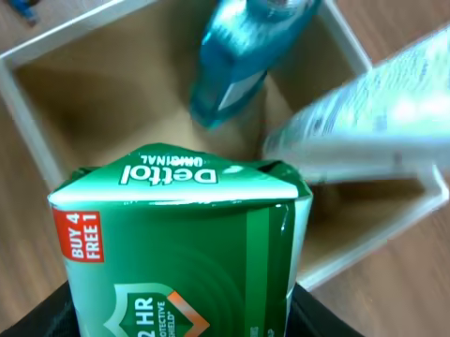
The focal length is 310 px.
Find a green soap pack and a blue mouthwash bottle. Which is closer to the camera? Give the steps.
Green soap pack: at (180, 220), depth: about 5.8 cm
Blue mouthwash bottle: at (255, 27), depth: about 14.0 cm
Depths: 5.8 < 14.0
Closer to the camera: green soap pack
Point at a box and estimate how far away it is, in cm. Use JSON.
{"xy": [93, 80], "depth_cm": 23.8}
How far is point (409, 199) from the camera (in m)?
0.182
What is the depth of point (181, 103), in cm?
27.0
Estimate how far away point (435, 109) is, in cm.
9.7
